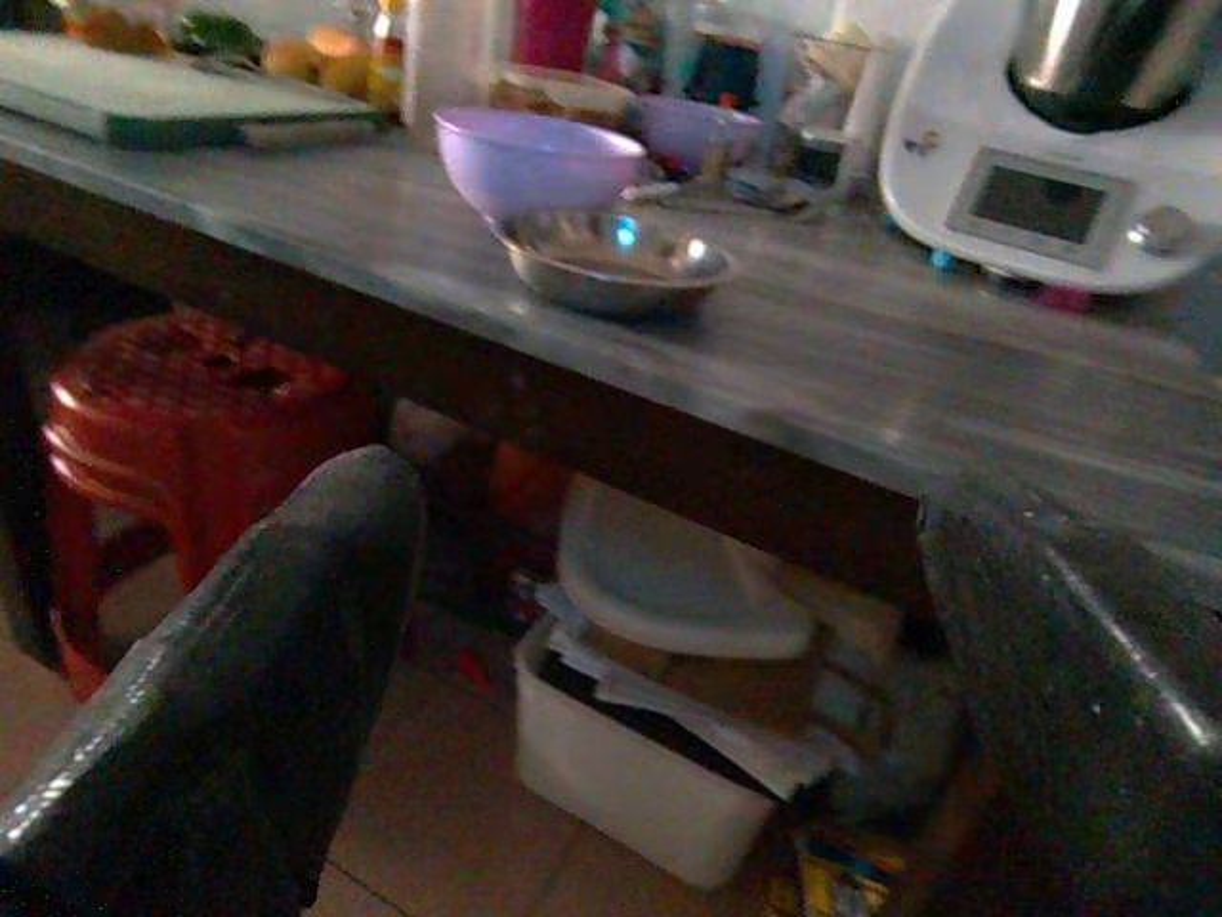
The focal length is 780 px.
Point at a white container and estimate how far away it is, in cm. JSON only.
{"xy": [694, 822], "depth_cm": 80.7}
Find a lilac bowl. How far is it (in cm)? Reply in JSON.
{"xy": [516, 163], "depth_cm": 48.3}
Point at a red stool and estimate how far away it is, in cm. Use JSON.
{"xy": [188, 421], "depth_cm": 73.1}
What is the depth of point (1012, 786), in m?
0.077
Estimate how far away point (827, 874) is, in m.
0.792
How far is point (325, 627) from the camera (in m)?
0.068
